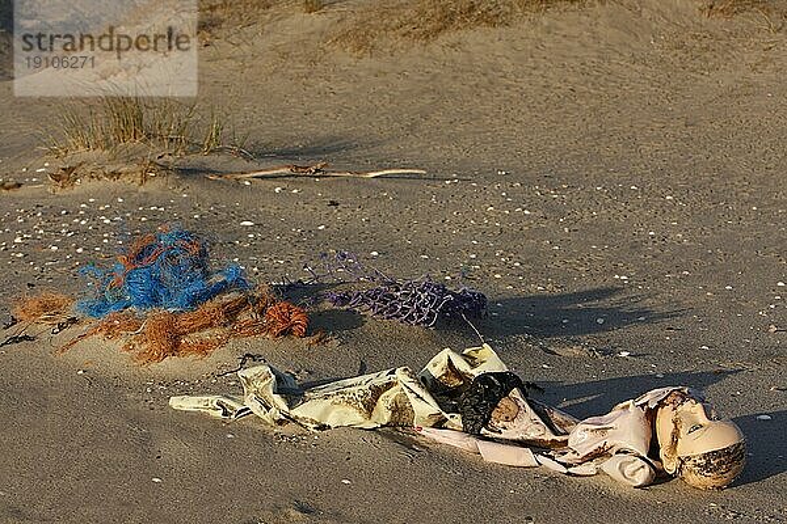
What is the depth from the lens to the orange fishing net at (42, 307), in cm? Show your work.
Edge pixels: (11, 313), (74, 300)
Actual size parallel to the image plane ≈ 29.6 cm
Size in pixels = √((74 − 11)² + (313 − 300)²) = 64 px
Focal length ≈ 1310 px
Distance = focal length × actual size ÷ size in pixels = 1310 × 29.6 ÷ 64 = 605.9 cm
